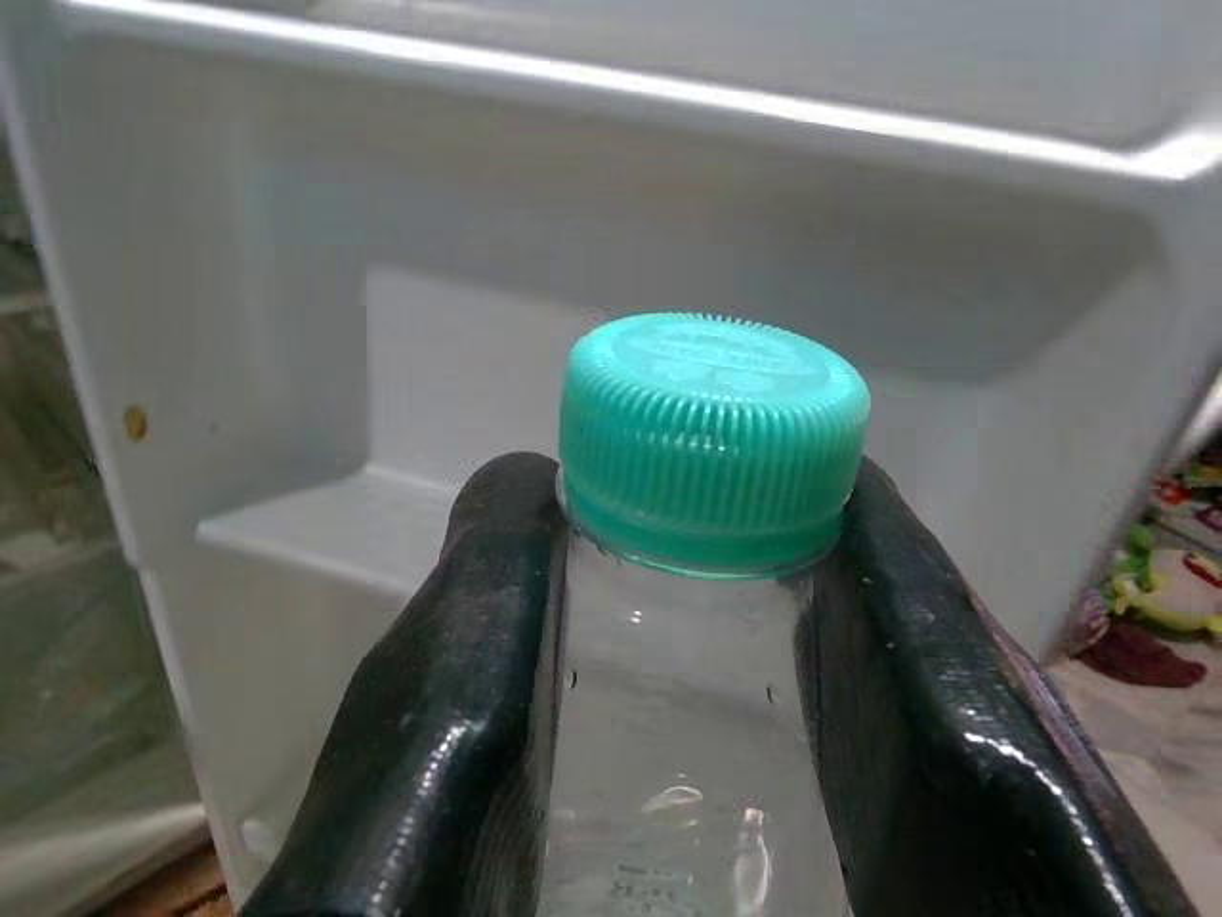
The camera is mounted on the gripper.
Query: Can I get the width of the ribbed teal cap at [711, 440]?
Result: 3.0 cm
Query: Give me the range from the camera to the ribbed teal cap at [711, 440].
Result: 6.7 cm
